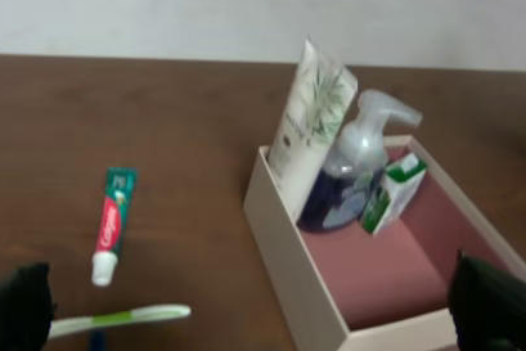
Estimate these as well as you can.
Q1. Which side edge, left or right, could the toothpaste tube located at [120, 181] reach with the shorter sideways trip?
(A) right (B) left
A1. B

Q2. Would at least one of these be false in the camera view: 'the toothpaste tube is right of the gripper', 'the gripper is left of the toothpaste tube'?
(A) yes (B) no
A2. A

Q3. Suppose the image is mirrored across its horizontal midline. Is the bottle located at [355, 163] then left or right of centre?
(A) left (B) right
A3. B

